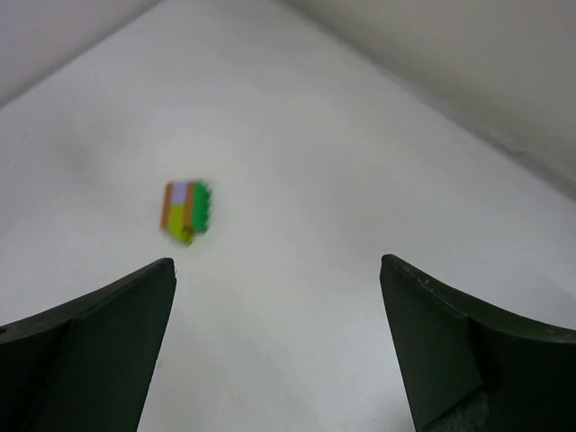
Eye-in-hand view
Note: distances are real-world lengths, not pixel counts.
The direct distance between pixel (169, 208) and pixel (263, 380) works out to 23 centimeters.
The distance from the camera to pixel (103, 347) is 9 centimeters.
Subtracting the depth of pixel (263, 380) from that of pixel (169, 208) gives 6 centimeters.
